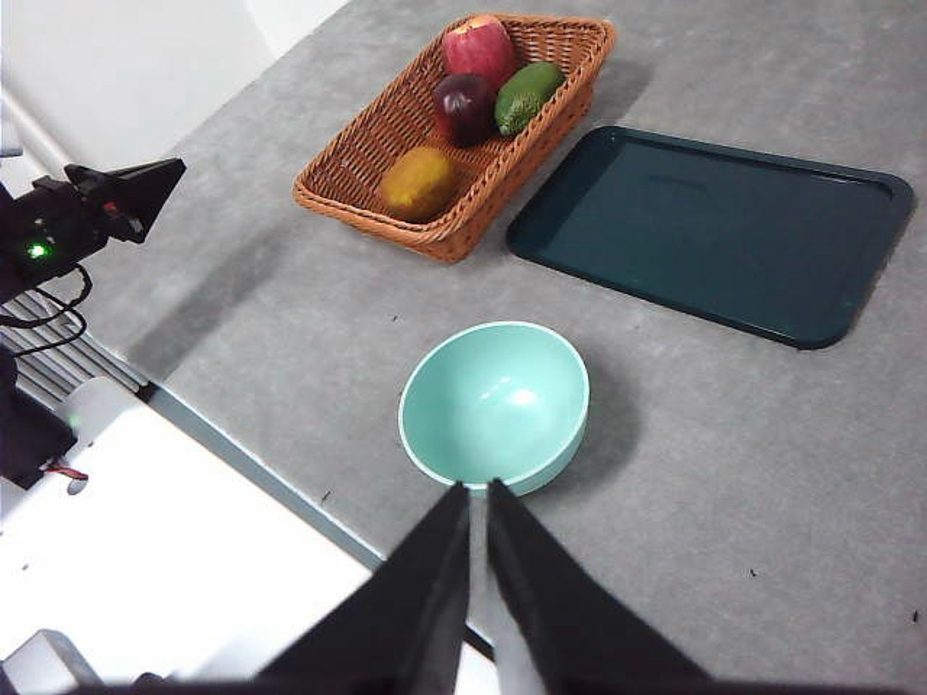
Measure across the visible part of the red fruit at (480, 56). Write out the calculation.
Actual span ≈ 6.5 cm
Opposite edges: (449, 72), (510, 41)
Span in the image = √((510 - 449)² + (72 - 41)²) = 68 px
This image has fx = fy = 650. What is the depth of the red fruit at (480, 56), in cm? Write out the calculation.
Distance = focal length × actual span / span in the image = 650 × 6.5 / 68 = 62.1 cm
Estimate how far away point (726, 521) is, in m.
0.369
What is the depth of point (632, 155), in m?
0.571
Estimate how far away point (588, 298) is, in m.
0.494
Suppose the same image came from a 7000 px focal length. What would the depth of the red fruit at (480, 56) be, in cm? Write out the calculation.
Distance = focal length × actual span / span in the image = 7000 × 6.5 / 68 = 669.1 cm
